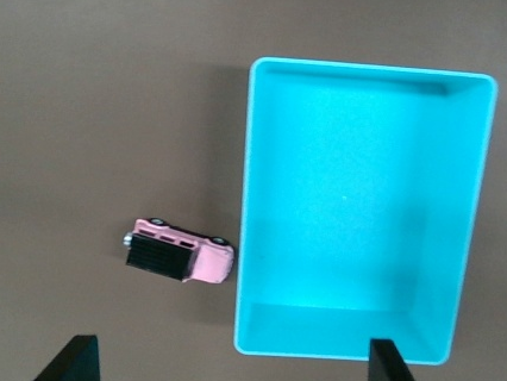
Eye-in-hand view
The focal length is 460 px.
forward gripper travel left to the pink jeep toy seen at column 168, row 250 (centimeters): 37.2
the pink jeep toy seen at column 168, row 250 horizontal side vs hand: left
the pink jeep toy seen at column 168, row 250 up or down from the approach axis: down
